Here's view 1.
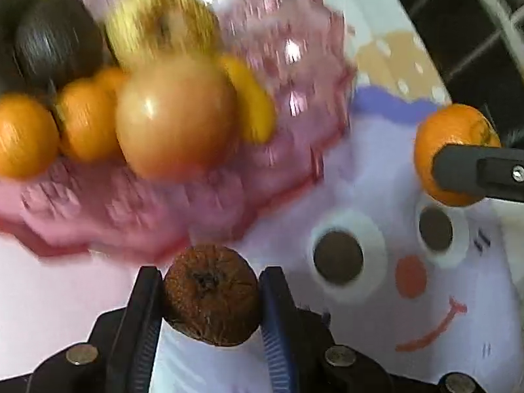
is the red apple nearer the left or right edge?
left
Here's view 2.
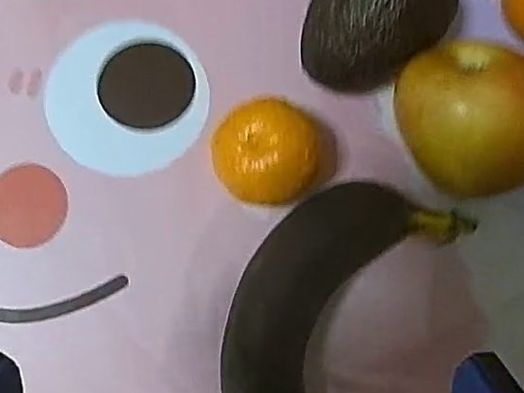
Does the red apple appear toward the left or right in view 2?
right
